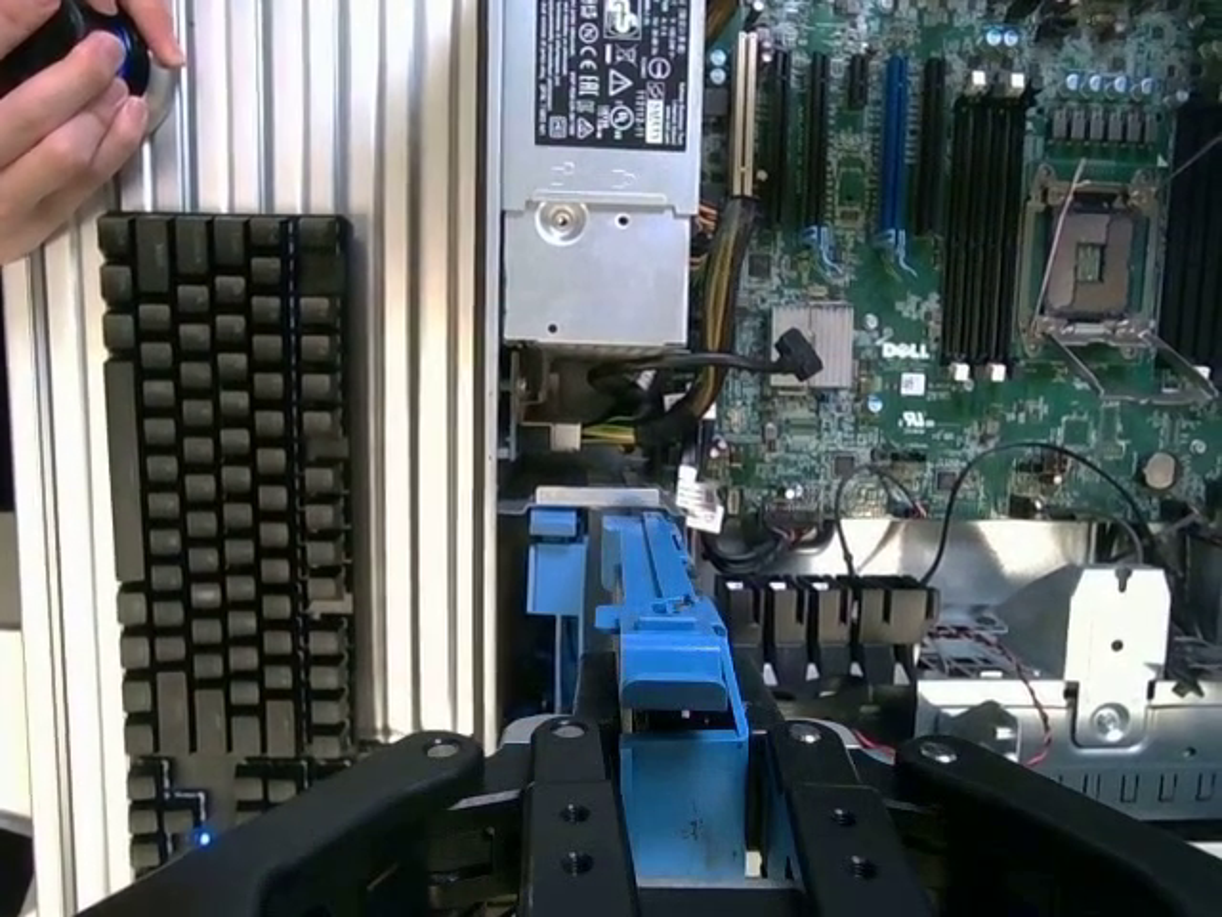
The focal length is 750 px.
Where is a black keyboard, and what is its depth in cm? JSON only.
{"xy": [226, 405], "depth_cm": 38.1}
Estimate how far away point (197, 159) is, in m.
0.401
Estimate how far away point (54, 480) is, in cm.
41.5
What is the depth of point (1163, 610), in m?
0.346
